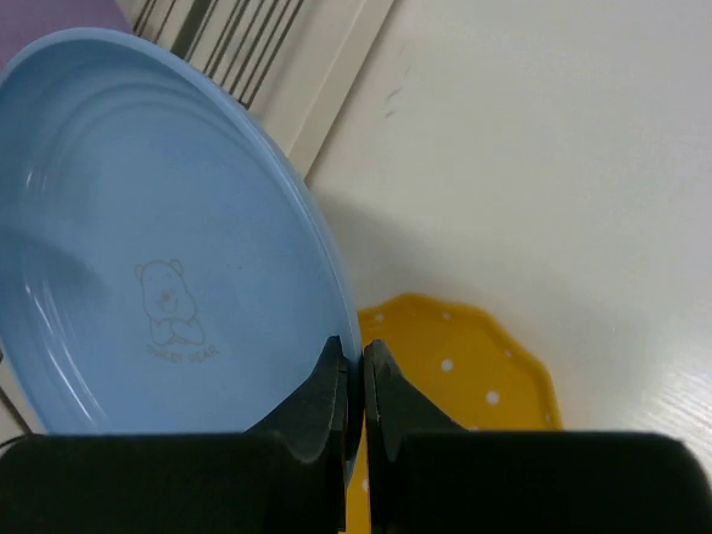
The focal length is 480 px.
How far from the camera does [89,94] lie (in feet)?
0.543

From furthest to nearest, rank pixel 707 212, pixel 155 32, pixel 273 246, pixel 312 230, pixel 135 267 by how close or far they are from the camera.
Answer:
pixel 155 32, pixel 707 212, pixel 135 267, pixel 273 246, pixel 312 230

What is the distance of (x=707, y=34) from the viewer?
28.8 centimetres

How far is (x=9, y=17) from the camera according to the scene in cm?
39.6

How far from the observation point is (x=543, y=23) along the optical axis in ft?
1.118

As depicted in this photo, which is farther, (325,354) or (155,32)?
(155,32)

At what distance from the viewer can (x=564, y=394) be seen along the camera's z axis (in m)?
0.285

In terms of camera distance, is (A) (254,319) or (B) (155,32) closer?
(A) (254,319)

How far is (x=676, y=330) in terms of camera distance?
0.867 feet

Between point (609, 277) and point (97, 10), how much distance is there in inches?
18.94

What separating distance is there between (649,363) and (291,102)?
1.109 ft

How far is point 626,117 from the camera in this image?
0.301 meters

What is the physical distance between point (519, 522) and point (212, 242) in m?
0.153

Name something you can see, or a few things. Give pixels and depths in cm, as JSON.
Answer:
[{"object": "faint outline bear", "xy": [168, 308], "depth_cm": 19.0}]

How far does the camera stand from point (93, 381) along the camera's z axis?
0.214m

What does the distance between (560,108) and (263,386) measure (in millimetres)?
273

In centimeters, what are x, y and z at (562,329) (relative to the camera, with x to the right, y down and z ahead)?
(12.9, 3.9, 29.3)

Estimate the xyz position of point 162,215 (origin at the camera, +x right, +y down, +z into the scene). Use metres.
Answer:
(-0.071, -0.019, 0.177)
